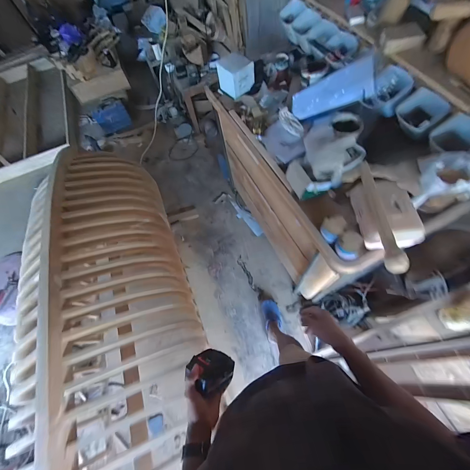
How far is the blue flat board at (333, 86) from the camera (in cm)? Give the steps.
Edge pixels: (294, 115), (375, 70)
Real size ~ 36.0 cm
Size in pixels = sqrt((375 - 294)**2 + (115 - 70)**2) = 93 px
Focal length ~ 220 px
Distance = focal length * real size / size in pixels = 220 * 36.0 / 93 = 85.2 cm
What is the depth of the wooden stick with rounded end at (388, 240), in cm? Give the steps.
Edge pixels: (359, 169), (404, 273)
Real size ~ 32.1 cm
Size in pixels = sqrt((404 - 359)**2 + (273 - 169)**2) = 113 px
Distance = focal length * real size / size in pixels = 220 * 32.1 / 113 = 62.5 cm
